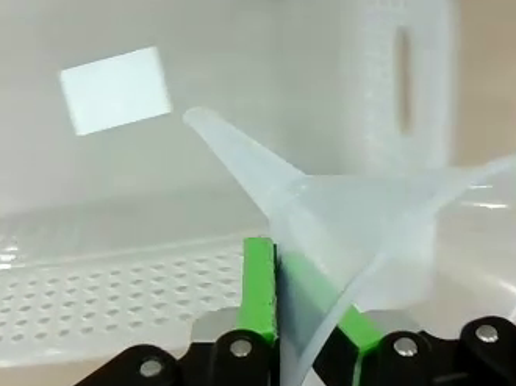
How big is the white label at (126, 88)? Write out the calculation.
True span: about 5.3 cm
Endpoints: (65, 104), (162, 79)
Span in the image = sqrt((162 - 65)^2 + (104 - 79)^2) = 100 px
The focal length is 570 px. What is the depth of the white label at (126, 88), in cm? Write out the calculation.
Distance from the camera = focal length * true span / span in the image = 570 * 5.3 / 100 = 30.2 cm
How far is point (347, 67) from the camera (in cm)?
30.4
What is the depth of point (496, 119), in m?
0.33
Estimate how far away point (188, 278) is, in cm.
29.3
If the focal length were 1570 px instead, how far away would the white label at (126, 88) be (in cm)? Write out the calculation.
Distance from the camera = focal length * true span / span in the image = 1570 * 5.3 / 100 = 83.2 cm
